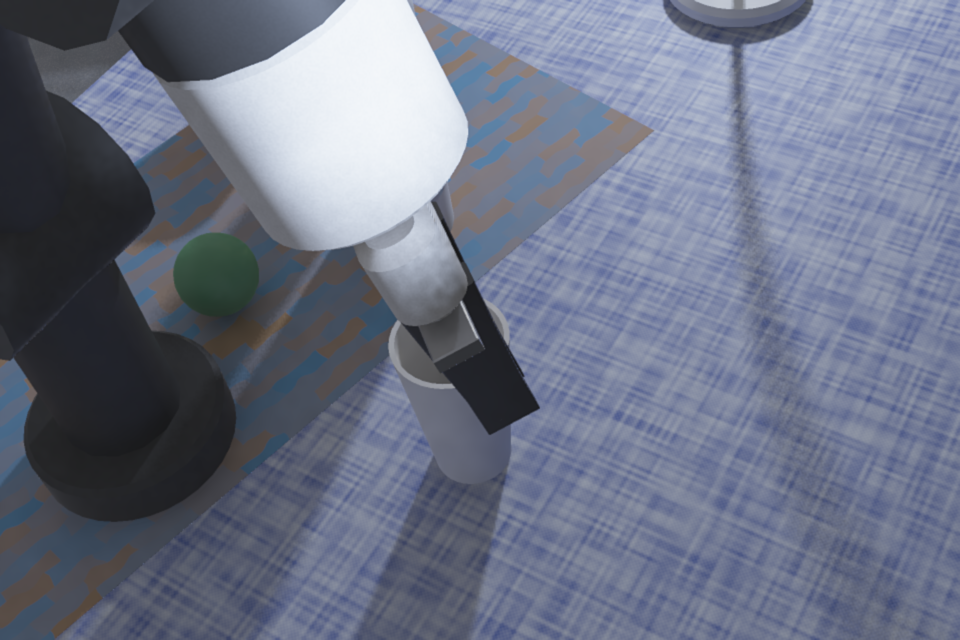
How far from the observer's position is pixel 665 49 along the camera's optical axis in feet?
3.17

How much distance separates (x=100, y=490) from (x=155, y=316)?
0.17m

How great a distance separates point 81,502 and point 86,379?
0.303 feet

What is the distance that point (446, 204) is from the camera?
0.85 metres

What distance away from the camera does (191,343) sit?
0.79 m

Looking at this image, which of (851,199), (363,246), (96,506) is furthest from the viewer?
(851,199)

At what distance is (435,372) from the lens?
721mm

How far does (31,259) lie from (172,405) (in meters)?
0.17

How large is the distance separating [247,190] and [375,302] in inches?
18.85

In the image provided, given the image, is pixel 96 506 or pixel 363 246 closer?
pixel 363 246

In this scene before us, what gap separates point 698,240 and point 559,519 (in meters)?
0.23

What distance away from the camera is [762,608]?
2.180ft

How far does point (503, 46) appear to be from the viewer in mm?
993

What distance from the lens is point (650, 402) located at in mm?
758

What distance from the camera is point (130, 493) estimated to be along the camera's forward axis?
72.2cm

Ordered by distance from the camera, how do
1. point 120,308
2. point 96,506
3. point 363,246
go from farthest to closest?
point 96,506
point 120,308
point 363,246

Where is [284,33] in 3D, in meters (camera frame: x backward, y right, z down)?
(-0.313, -0.050, -0.073)

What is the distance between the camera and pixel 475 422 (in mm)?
678

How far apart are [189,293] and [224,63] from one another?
1.673ft

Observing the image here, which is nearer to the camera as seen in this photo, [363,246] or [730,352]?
[363,246]

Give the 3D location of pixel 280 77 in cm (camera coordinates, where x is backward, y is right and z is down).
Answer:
(-32.1, -5.2, -6.3)

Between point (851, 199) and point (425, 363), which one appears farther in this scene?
point (851, 199)

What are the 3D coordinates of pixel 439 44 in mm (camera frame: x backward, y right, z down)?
(-1004, -33, -224)
